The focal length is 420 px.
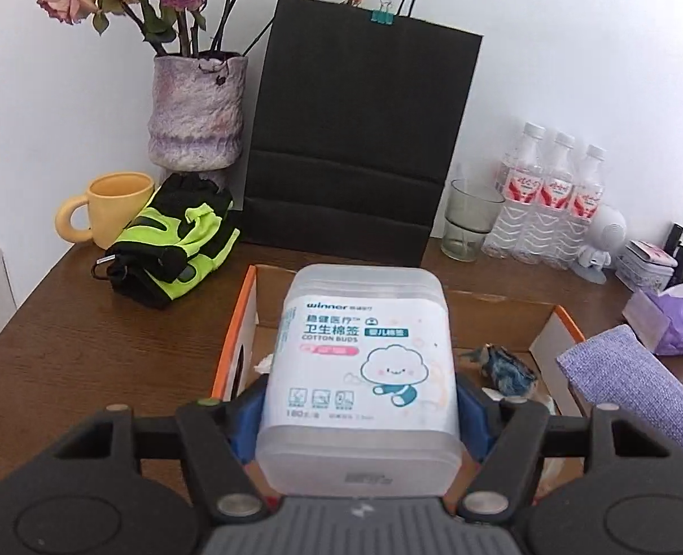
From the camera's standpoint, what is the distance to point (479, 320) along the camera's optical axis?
42.4cm

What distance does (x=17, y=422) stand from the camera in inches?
10.15

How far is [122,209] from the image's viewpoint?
0.463m

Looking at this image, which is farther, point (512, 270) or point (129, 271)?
point (512, 270)

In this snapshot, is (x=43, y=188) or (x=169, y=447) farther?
(x=43, y=188)

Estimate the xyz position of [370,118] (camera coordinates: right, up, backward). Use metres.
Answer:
(0.034, 0.192, -0.486)

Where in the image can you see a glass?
(467,221)

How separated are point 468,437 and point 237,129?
50.3 centimetres

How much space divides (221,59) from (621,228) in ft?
2.212

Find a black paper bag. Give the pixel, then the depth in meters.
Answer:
(360, 138), 0.498 meters

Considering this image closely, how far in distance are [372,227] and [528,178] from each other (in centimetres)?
26.0

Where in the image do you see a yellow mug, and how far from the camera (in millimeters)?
(112, 212), 460 millimeters

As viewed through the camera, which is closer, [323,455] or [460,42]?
[323,455]

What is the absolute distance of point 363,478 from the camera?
110mm

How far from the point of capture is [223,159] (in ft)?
1.679

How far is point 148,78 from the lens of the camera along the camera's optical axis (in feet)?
1.786

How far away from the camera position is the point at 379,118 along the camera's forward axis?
48.5 cm

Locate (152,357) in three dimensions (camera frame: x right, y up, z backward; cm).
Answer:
(-17.5, -7.3, -35.8)

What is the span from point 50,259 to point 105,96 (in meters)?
0.361

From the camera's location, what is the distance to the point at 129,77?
54.2cm

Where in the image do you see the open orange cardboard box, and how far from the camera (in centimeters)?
(240, 330), 31.7 centimeters
